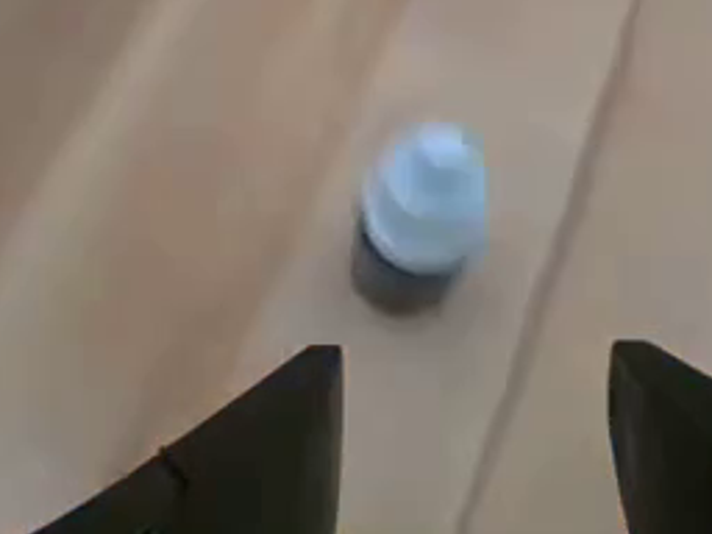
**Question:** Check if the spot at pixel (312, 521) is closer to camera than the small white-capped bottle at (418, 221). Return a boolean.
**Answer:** True

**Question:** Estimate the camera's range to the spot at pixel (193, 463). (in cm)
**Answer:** 7.5 cm.

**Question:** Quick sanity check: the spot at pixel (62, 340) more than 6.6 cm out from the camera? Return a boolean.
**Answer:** True

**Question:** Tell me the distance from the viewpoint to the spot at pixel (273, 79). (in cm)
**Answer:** 17.7 cm.

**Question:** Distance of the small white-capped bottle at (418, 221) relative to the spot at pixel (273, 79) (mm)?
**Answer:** 60 mm.

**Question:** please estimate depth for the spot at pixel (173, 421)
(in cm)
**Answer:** 15.4 cm.

